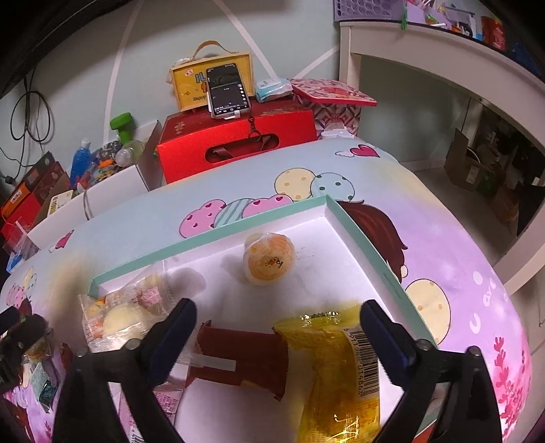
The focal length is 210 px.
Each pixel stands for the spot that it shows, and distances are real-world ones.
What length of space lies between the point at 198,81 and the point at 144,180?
0.929 ft

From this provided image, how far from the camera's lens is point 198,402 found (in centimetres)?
12.1

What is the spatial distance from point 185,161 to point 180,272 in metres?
0.253

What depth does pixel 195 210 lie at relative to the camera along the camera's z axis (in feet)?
0.856

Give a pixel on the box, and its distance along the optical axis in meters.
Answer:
[371,252], 0.168 meters

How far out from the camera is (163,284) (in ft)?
0.579

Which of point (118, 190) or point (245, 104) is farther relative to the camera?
point (245, 104)

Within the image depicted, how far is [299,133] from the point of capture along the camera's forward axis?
0.400 meters

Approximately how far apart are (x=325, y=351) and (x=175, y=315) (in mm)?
88

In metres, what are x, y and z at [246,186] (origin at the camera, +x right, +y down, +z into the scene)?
(-0.040, -0.073, 0.278)

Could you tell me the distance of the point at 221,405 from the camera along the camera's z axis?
0.120m

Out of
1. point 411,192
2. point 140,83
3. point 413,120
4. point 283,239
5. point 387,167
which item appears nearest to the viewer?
point 283,239

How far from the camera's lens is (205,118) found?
1.277 ft

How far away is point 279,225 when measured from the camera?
216mm

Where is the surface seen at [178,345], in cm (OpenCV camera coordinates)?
(-4.4, 4.7, 7.9)

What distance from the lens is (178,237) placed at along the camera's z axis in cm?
23.4

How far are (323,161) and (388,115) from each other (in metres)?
0.782

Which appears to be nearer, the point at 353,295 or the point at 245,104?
the point at 353,295
